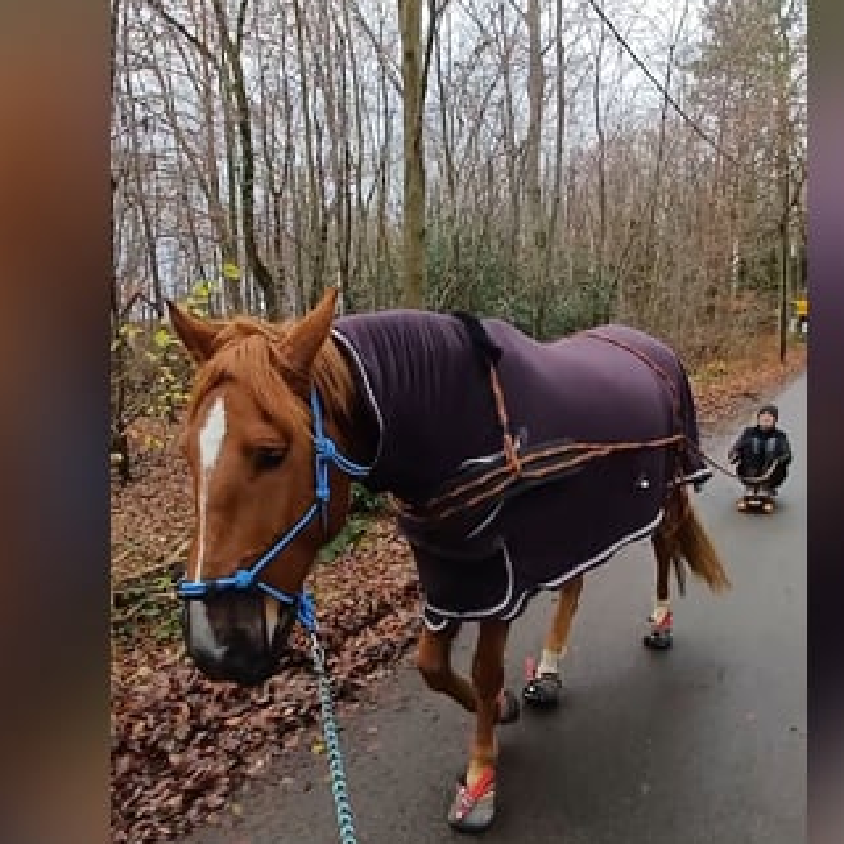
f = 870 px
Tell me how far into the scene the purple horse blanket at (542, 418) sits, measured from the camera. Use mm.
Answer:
2944 millimeters
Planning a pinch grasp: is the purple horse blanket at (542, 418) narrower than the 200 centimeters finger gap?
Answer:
yes
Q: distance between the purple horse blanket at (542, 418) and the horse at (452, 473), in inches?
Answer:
15.7 inches
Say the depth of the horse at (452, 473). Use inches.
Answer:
108.6 inches
